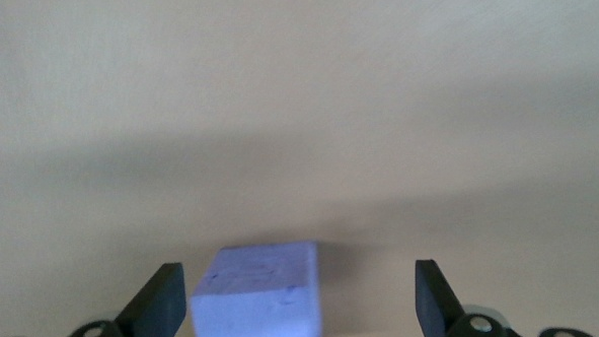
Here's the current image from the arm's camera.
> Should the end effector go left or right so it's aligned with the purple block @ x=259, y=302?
left
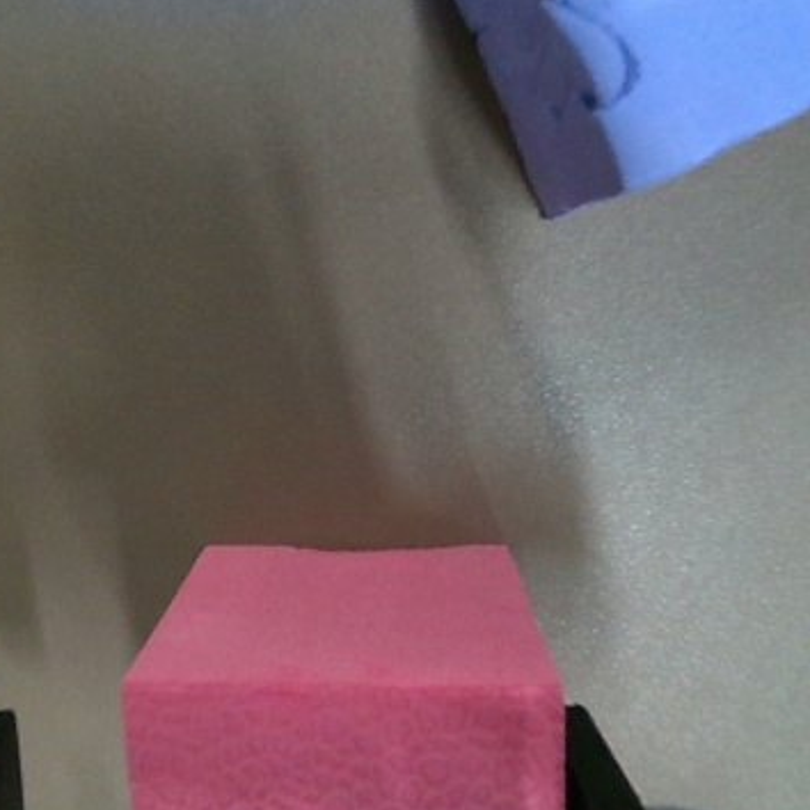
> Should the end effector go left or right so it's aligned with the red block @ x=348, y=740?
right
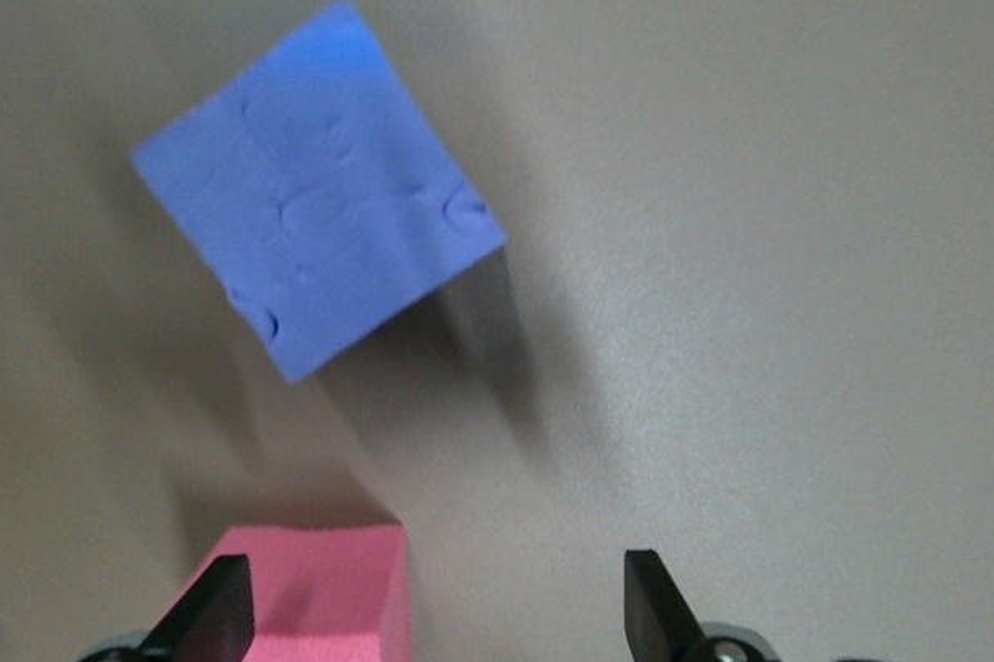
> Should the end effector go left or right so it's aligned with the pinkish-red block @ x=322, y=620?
left
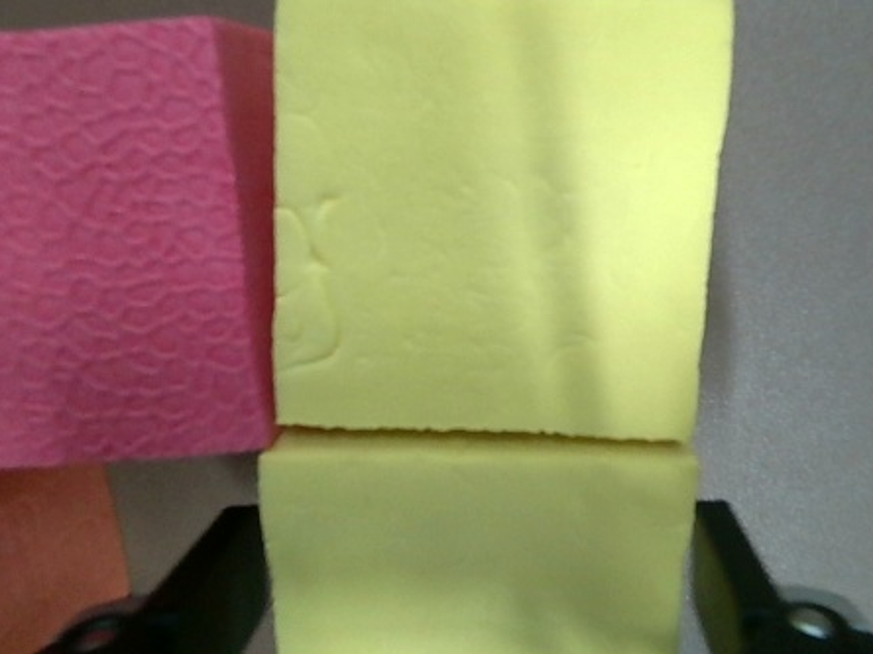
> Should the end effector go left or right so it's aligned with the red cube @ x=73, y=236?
left
